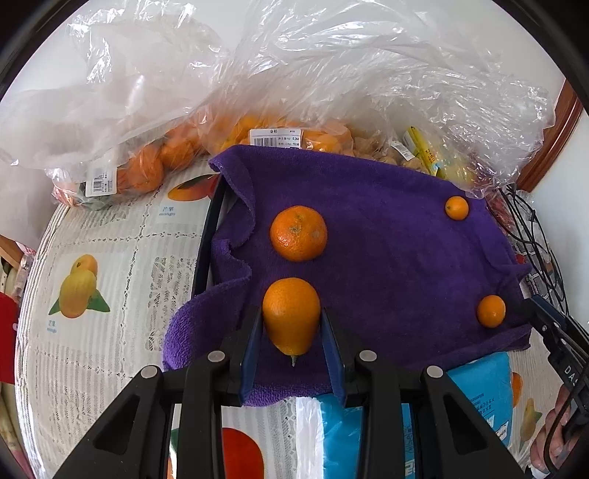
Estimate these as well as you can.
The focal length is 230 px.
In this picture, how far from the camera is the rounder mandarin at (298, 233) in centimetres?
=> Approximately 15.6 centimetres
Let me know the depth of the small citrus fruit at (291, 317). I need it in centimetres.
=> Approximately 10.4 centimetres
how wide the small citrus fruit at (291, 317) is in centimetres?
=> Approximately 3.3 centimetres
